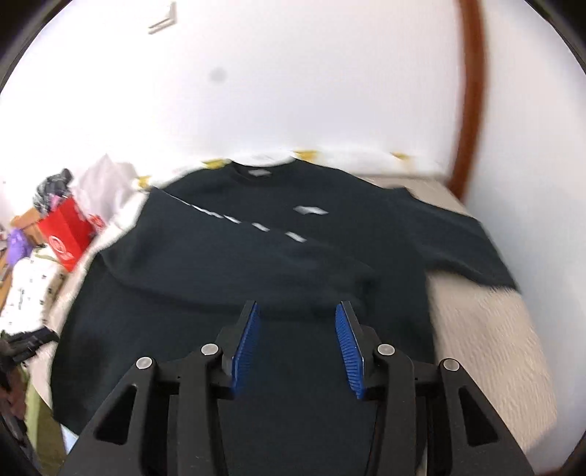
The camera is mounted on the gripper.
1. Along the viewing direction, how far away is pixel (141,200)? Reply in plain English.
The depth is 0.489 m.
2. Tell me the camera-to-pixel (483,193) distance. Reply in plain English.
0.454 m from the camera.
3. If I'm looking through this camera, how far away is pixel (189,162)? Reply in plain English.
It's 0.508 m away.
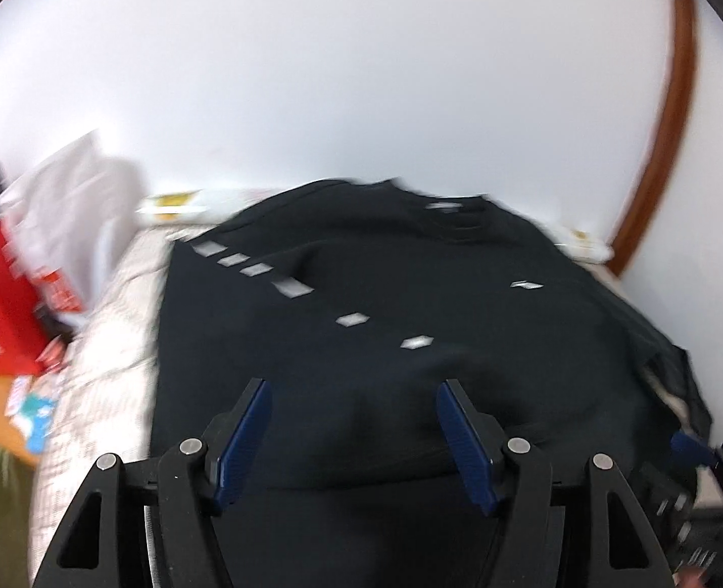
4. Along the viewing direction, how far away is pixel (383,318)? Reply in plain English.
The depth is 0.302 m.
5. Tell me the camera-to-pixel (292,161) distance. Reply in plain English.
0.398 m from the camera.
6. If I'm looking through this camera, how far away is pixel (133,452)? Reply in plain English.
It's 0.173 m away.
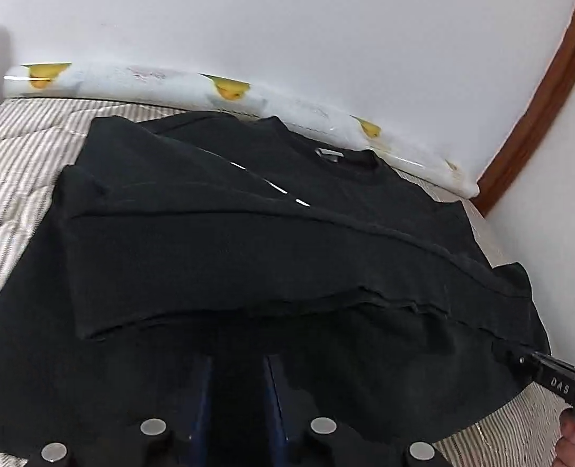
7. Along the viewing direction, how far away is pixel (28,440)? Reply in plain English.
The depth is 0.085 m.
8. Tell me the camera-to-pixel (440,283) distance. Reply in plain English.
0.230 m from the camera.
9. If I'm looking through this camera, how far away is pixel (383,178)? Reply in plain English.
It's 0.419 m away.
